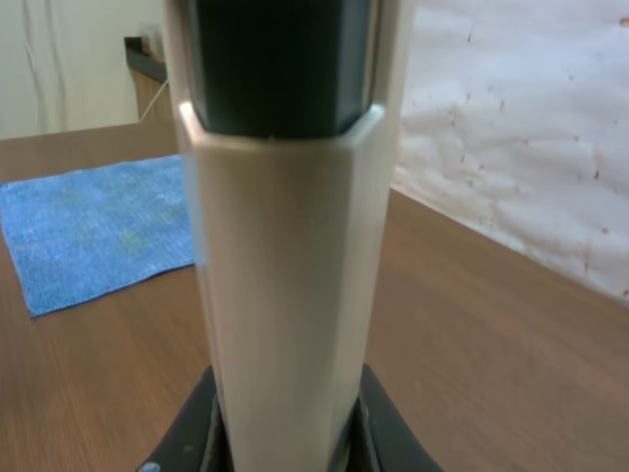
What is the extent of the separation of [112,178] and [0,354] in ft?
1.06

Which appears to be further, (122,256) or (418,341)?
(122,256)

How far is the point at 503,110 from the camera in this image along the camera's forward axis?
1.639 ft

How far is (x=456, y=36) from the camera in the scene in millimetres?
523

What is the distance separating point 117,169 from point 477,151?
0.49 meters

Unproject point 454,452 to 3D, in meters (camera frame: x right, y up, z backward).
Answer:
(0.092, -0.144, -0.289)

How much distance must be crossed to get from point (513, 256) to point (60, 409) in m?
0.47

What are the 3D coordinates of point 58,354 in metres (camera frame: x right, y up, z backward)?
(-0.200, -0.093, -0.320)

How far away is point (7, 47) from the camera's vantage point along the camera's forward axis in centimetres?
120.7

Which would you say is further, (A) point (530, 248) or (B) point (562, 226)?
(A) point (530, 248)

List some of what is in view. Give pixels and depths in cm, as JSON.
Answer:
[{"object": "pipette", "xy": [287, 262], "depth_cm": 5.0}]

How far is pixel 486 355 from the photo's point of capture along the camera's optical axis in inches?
14.56

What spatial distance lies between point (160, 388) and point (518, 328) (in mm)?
315

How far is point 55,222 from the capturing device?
0.48 m

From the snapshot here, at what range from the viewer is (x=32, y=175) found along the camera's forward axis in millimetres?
581

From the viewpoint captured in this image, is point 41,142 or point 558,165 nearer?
point 558,165

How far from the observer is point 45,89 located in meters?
1.33

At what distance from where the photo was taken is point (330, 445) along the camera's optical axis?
6.9 cm
